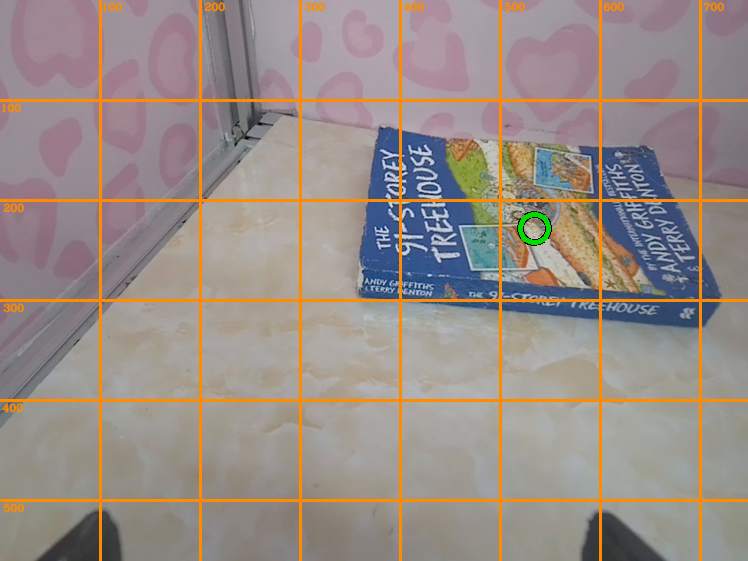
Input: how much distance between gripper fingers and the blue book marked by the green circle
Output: 24.6 cm
